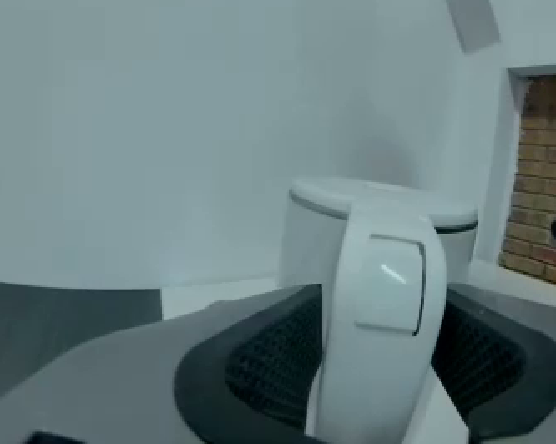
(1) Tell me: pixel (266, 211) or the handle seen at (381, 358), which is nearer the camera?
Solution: The handle seen at (381, 358).
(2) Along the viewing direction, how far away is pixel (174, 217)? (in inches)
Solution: 16.6 inches.
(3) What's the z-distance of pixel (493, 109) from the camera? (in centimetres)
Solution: 51.2 centimetres.
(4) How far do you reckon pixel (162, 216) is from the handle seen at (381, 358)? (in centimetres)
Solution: 40.1 centimetres.
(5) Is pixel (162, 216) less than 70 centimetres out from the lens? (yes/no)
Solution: Yes.
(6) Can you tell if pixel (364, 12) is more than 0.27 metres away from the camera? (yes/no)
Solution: Yes.
